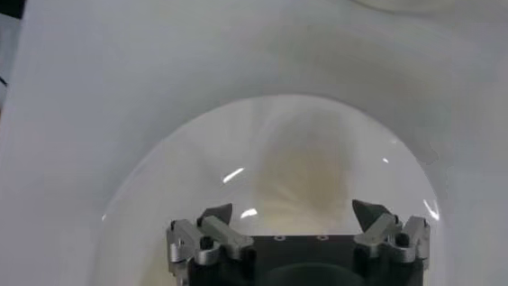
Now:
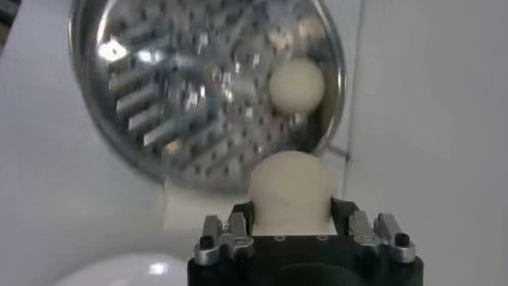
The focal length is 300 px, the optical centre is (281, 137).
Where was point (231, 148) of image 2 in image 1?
out of view
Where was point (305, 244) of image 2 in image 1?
on the gripper
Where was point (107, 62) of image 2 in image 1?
out of view
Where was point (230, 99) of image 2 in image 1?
out of view
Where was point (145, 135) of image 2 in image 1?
out of view
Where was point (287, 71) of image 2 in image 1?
out of view
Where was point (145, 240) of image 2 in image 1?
[311, 88]
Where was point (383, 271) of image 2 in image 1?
on the gripper
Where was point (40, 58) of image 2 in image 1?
out of view
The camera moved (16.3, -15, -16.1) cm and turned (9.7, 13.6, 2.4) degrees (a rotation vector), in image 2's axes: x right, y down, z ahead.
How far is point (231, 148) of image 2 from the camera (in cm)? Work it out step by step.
Same point in image 1: out of view, so can't triangulate
Estimated depth ≈ 36.8 cm
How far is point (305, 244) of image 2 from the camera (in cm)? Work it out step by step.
Same point in image 1: it moves with the camera, so can't triangulate
Estimated depth ≈ 15.7 cm
